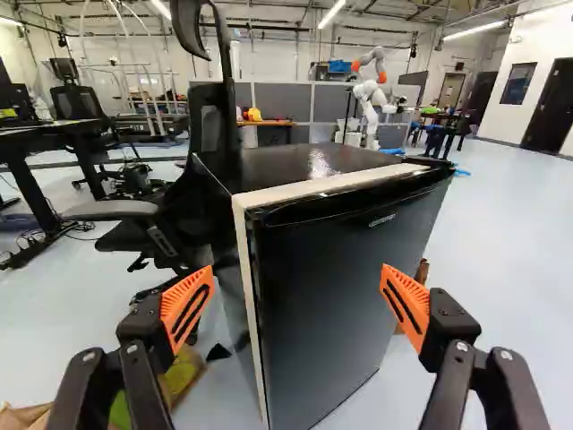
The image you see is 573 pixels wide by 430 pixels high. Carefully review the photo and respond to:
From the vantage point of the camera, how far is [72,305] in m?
1.078

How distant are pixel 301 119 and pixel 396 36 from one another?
5684 millimetres

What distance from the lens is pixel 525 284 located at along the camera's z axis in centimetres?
124.5

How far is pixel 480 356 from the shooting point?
4.10 inches

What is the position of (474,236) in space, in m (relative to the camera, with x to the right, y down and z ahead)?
(1.456, 0.092, 1.711)

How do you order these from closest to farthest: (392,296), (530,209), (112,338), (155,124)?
(392,296), (112,338), (530,209), (155,124)

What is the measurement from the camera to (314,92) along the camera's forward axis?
2782mm

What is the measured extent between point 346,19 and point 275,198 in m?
7.860

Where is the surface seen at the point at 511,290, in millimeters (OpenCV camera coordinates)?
(1248, 381, 1199)

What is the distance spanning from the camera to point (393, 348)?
0.911 metres

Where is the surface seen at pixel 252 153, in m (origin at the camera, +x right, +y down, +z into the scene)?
(-0.105, -0.175, 0.525)

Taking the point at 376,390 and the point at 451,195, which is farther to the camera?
the point at 451,195

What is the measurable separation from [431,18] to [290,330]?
8913mm

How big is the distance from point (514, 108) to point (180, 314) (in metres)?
8.424

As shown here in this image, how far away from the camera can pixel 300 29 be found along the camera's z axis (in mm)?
5406

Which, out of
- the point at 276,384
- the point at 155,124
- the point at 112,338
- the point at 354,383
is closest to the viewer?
the point at 276,384

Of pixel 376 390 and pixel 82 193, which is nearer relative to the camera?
pixel 376 390

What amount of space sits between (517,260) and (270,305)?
194.6 cm

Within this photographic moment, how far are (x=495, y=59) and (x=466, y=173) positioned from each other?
576.8cm

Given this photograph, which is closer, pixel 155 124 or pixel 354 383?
pixel 354 383

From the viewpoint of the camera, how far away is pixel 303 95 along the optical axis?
2.759 m

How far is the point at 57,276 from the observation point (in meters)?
1.260

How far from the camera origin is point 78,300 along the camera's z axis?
110.8cm
